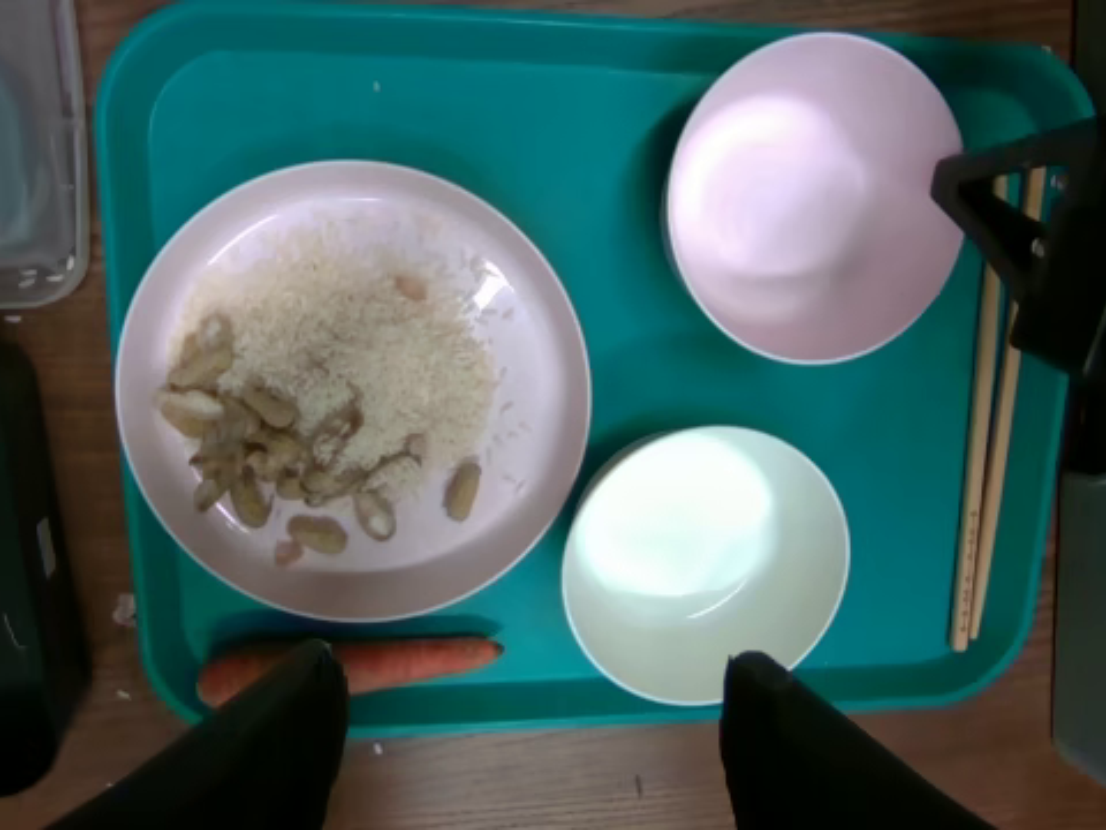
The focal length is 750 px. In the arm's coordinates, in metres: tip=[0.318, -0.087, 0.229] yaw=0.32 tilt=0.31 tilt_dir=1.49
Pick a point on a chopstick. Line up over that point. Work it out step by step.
Chopstick: at (982, 589)
Going straight down, the gripper lands at: (467, 407)
Offset right in the picture ≈ 0.253 m
Offset up in the picture ≈ -0.093 m
Picture right, in the arm's axes = (cos(yaw), sin(yaw)) = (cos(0.32), sin(0.32)) = (0.949, 0.315)
Picture up, in the arm's axes = (-sin(yaw), cos(yaw)) = (-0.315, 0.949)
Move = offset right × picture right + offset up × picture up = 0.253 × (0.949, 0.315) + (-0.093) × (-0.315, 0.949) = (0.269, -0.009) m
Target = tip + move = (0.318, -0.087) + (0.269, -0.009) = (0.587, -0.096) m
Distance to move = √(0.269² + (-0.009)²) = 0.269 m
Lined up before moving (within 0.02 m)? 0.269 ≥ 0.02, so no
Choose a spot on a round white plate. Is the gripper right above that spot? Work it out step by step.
Round white plate: at (388, 579)
Going straight down, the gripper lands at: (467, 407)
Offset right in the picture ≈ -0.034 m
Offset up in the picture ≈ -0.075 m
Picture right, in the arm's axes = (cos(yaw), sin(yaw)) = (cos(0.32), sin(0.32)) = (0.949, 0.315)
Picture up, in the arm's axes = (-sin(yaw), cos(yaw)) = (-0.315, 0.949)
Move = offset right × picture right + offset up × picture up = -0.034 × (0.949, 0.315) + (-0.075) × (-0.315, 0.949) = (-0.009, -0.082) m
Target = tip + move = (0.318, -0.087) + (-0.009, -0.082) = (0.309, -0.169) m
Distance to move = √((-0.009)² + (-0.082)²) = 0.082 m
Lined up (within 0.02 m)? 0.082 ≥ 0.02, so no
